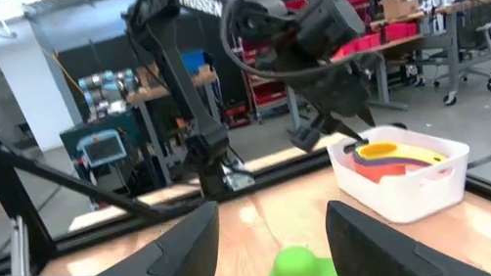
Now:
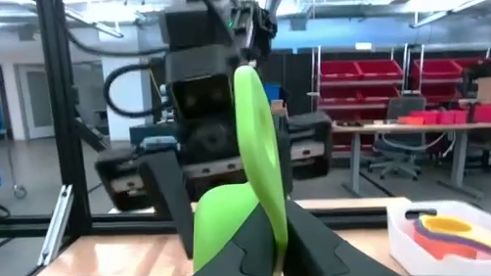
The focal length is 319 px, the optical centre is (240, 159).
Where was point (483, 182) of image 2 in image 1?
[405, 94]
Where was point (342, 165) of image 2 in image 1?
[282, 112]
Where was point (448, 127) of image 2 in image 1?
[366, 52]
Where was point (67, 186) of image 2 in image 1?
[17, 219]
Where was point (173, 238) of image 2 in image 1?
[143, 233]
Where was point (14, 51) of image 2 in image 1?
out of view
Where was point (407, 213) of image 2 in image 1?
[345, 148]
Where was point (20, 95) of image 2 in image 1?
out of view
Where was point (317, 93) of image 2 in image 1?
[240, 48]
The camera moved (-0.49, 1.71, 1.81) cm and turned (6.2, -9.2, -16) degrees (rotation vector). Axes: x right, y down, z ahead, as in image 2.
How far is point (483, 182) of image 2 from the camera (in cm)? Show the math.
Match in image 1: (405, 94)
Lens distortion: small
With the camera's turn undone = (405, 94) rotated by (-6.2, 9.2, 16) degrees = (482, 184)
Disparity in y = 184 - 182 = 2 px, too small to triangulate
Estimated depth ≈ 342.2 cm
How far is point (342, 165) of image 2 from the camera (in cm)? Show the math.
Match in image 1: (282, 112)
Lens distortion: small
With the camera's turn undone = (282, 112) rotated by (-6.2, 9.2, 16) degrees = (342, 166)
Disparity in y = 166 - 165 = 1 px, too small to triangulate
Estimated depth ≈ 392.4 cm
